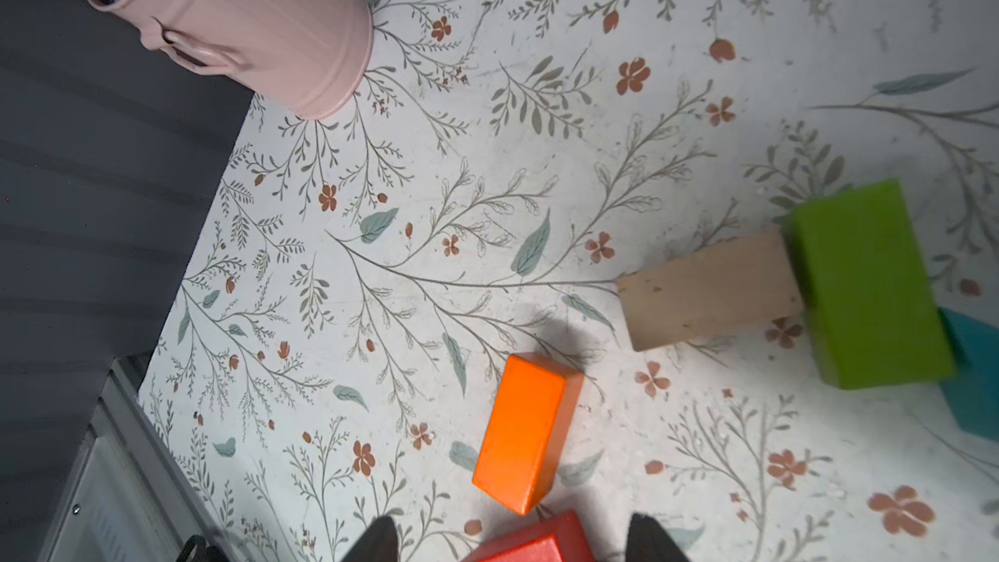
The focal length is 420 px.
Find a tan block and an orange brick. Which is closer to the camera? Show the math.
Tan block: at (709, 289), depth ≈ 15.6 cm
Orange brick: at (528, 431), depth ≈ 18.2 cm
Comparison: 15.6 < 18.2
Answer: tan block
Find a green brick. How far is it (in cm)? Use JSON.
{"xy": [867, 285], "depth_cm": 13.5}
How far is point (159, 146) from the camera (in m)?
0.349
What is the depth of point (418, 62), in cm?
26.5
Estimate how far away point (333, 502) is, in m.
0.264
